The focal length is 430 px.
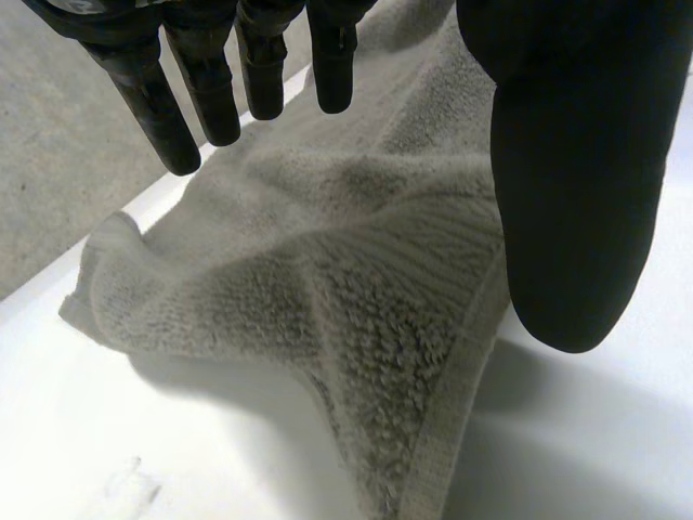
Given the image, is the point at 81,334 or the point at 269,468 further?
the point at 81,334

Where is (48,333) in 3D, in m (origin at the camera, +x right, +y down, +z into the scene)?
(-0.268, 0.062, 0.378)

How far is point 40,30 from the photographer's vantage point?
22.35 inches

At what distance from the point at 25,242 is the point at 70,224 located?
0.06m

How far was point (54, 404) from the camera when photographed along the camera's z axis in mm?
262

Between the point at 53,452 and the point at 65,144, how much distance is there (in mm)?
533

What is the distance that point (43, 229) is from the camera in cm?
60.7

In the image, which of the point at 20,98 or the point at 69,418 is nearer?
the point at 69,418

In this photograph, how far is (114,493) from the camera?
0.17m

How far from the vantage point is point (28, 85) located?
56.9 centimetres

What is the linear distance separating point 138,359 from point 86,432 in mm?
45

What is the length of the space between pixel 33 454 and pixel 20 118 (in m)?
0.53

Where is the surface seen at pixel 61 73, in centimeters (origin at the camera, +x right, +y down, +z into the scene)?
(-40.0, -26.6, 58.8)

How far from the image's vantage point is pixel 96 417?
8.80 inches

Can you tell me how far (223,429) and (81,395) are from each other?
13.6 cm

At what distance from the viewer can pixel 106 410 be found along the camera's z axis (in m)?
0.22

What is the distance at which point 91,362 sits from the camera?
0.28 metres

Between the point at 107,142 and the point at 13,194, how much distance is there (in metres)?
0.14

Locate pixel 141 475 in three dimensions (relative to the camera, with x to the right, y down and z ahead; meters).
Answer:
(-0.085, 0.087, 0.174)

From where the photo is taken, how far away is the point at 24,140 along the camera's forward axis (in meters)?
0.58

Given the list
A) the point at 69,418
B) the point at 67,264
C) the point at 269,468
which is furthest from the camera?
the point at 67,264

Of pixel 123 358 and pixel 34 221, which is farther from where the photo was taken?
pixel 34 221

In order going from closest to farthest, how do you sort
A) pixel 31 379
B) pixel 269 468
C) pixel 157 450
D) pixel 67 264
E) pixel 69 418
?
pixel 269 468, pixel 157 450, pixel 69 418, pixel 31 379, pixel 67 264
